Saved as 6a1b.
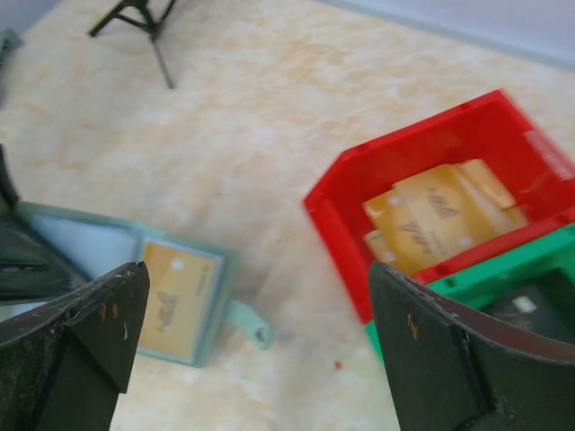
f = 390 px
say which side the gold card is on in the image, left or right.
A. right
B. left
B. left
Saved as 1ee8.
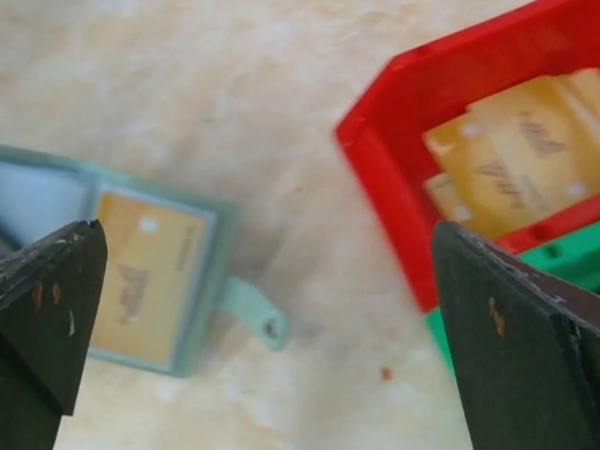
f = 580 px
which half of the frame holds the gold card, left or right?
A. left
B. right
A. left
